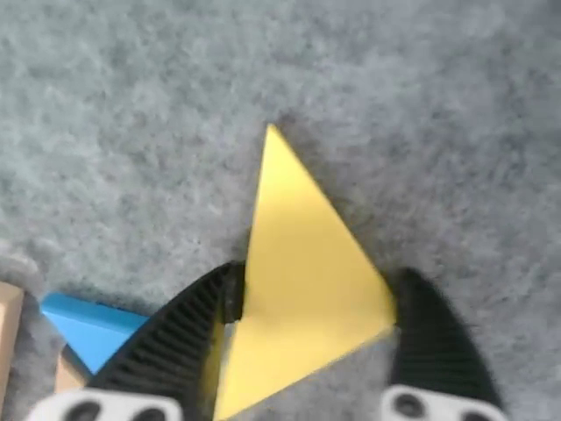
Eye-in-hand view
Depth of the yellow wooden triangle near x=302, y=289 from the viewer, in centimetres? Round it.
Roughly 11 cm.

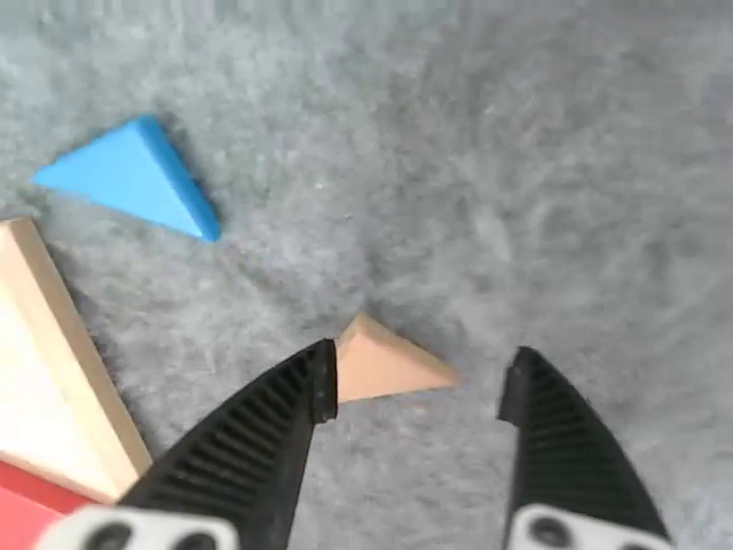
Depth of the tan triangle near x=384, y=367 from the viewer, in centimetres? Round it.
Roughly 14 cm.

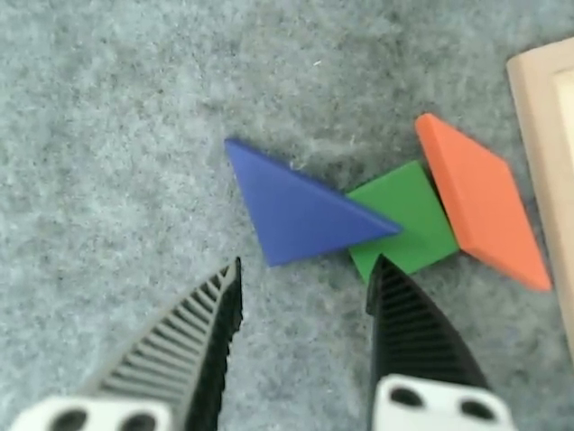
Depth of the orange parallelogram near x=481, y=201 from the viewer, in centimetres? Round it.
Roughly 14 cm.

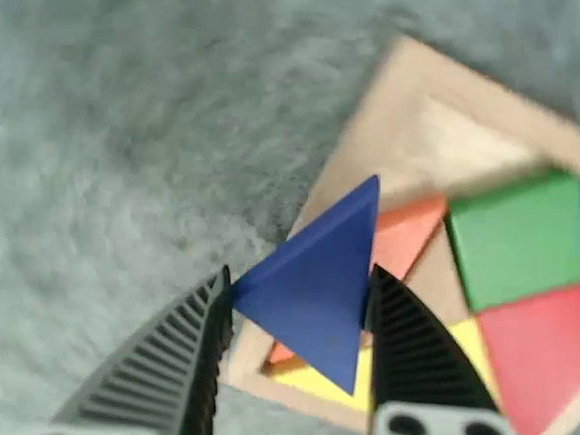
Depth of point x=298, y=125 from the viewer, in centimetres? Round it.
Roughly 13 cm.

